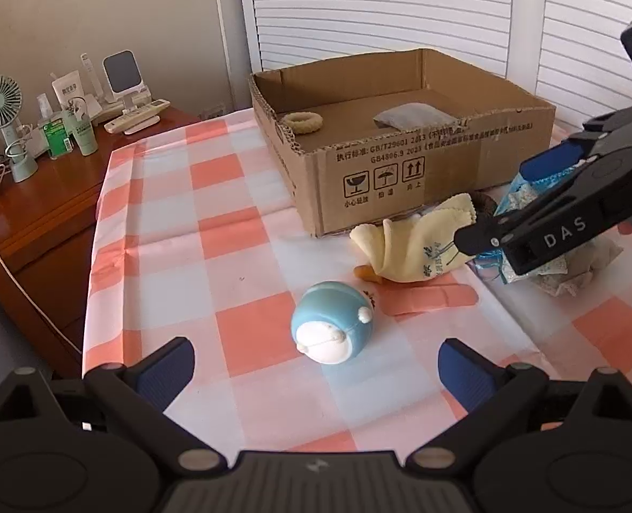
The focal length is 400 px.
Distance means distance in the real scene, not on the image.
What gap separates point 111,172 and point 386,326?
394 millimetres

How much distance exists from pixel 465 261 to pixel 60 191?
599mm

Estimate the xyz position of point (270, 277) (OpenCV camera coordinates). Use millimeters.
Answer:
(-34, 15, 297)

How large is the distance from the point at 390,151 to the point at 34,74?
87.6cm

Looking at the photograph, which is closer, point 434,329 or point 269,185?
point 434,329

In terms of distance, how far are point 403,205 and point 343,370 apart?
15.2 centimetres

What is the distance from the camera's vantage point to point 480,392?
0.337 feet

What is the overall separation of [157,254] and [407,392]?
22.8cm

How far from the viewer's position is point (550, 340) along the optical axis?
0.737ft

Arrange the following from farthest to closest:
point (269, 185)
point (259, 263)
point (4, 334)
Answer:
point (4, 334), point (269, 185), point (259, 263)

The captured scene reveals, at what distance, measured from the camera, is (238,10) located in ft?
3.086

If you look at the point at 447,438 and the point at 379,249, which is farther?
the point at 379,249

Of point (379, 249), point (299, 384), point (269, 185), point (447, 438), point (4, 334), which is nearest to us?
point (447, 438)

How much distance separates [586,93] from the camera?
0.437m

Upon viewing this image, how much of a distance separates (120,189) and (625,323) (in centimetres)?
49.9

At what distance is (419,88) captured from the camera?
20.67 inches

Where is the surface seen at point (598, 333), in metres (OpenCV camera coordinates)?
(0.193, 0.054, 0.221)

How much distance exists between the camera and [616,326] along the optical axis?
220mm

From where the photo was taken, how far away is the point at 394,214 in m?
0.325

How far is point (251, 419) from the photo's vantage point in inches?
8.40

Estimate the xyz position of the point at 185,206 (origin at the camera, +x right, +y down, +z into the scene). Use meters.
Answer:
(-0.127, -0.048, 0.373)

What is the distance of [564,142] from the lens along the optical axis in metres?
0.244

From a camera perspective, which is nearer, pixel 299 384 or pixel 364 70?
pixel 299 384
